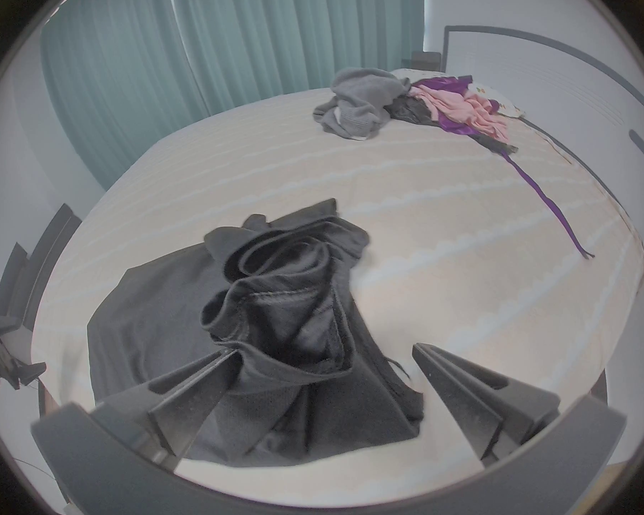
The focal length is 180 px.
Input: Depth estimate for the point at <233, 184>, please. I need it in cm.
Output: The depth is 26.3 centimeters.
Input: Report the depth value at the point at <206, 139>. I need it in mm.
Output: About 490 millimeters.
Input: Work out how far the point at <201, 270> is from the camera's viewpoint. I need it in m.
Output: 0.153 meters.
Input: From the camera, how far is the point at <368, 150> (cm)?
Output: It's roughly 27.2 centimeters from the lens.
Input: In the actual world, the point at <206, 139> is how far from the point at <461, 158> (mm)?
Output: Around 706 millimeters.
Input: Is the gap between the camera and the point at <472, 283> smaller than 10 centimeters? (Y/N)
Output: N
